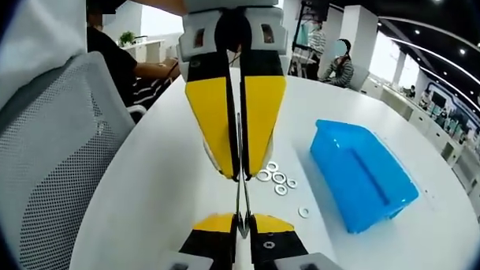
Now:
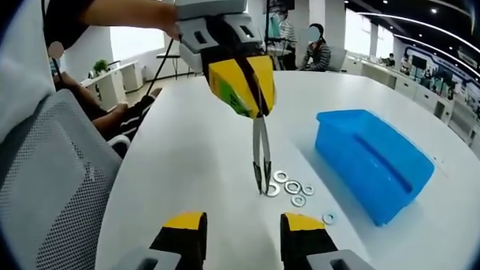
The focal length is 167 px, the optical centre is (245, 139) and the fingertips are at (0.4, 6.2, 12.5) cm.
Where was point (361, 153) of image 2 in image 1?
[351, 166]
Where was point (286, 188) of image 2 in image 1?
[273, 177]
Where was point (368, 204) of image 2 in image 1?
[345, 211]
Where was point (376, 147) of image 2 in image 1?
[368, 164]
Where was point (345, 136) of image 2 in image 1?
[340, 147]
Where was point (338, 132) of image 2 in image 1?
[333, 141]
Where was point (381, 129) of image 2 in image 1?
[375, 149]
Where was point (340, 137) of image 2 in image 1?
[334, 147]
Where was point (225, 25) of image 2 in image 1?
[241, 22]
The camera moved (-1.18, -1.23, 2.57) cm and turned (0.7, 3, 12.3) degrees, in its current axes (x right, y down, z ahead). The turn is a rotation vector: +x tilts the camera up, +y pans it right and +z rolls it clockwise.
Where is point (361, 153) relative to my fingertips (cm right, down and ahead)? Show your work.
Same point in image 1: (351, 166)
Lens distortion: too large to triangulate
Depth ≈ 14.4 cm
Right of the camera ≈ 12.2 cm
Down from the camera ≈ 1.5 cm
From the fingertips = (right, down, depth) − fingertips = (12.2, 1.5, 14.4) − (0.4, 6.2, 12.5) = (11.8, -4.7, 1.9) cm
If I closed now, would that point be between the fingertips? no
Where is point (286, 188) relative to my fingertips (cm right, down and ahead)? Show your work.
Same point in image 1: (273, 177)
Lens distortion: too large to triangulate
Depth ≈ 17.5 cm
Right of the camera ≈ 4.6 cm
Down from the camera ≈ 5.4 cm
From the fingertips = (right, down, depth) − fingertips = (4.6, 5.4, 17.5) − (0.4, 6.2, 12.5) = (4.2, -0.8, 5.0) cm
If I closed now, would that point be between the fingertips? no
